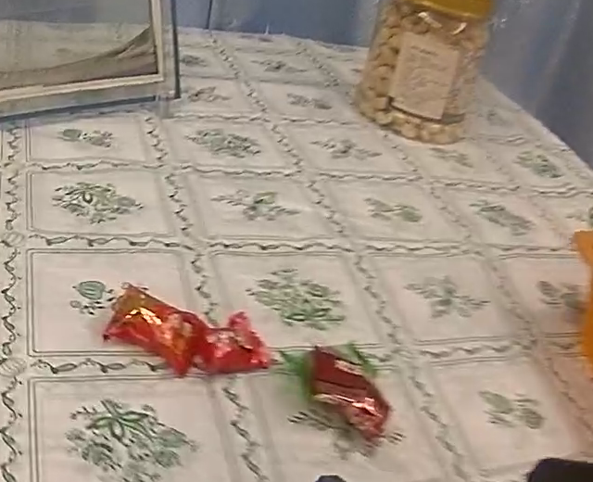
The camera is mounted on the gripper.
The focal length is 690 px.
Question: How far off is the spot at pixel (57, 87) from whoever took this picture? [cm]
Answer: 47

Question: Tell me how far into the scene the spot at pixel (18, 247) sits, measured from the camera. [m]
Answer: 0.35

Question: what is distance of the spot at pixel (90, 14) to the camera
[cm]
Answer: 47

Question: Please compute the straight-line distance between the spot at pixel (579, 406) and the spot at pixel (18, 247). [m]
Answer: 0.33

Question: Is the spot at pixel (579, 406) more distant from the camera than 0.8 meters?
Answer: no

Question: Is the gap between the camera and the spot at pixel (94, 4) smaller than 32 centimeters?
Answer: no

